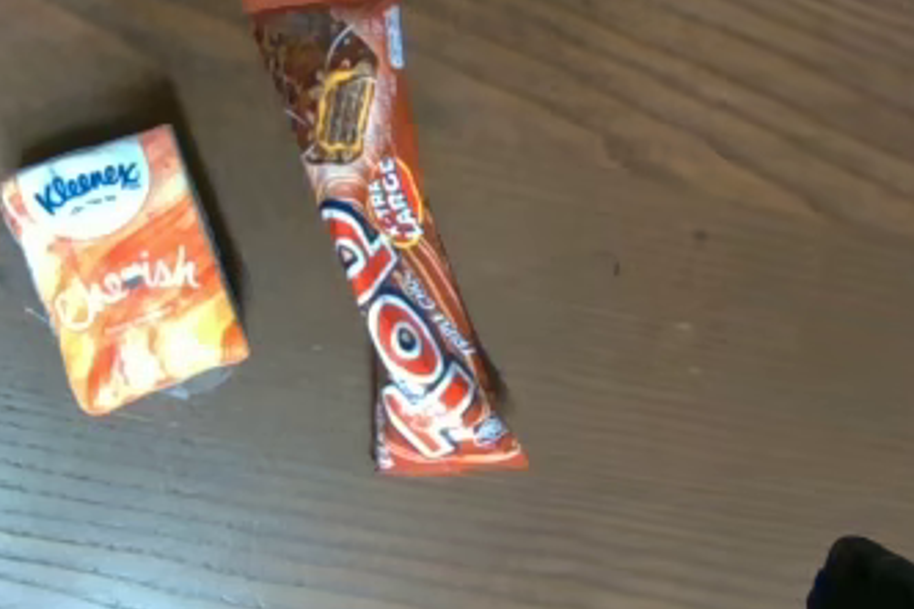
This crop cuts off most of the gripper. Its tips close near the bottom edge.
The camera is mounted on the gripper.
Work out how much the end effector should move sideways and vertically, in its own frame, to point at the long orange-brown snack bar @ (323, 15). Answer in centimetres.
left by 1.8 centimetres; up by 2.1 centimetres
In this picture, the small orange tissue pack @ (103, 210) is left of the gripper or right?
left
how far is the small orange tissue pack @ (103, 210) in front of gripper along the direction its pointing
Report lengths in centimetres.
roughly 16.7 centimetres
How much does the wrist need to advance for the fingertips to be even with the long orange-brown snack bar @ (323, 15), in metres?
roughly 0.214 metres
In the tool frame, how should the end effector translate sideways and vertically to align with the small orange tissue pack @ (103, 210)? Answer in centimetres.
left by 7.9 centimetres; down by 2.5 centimetres
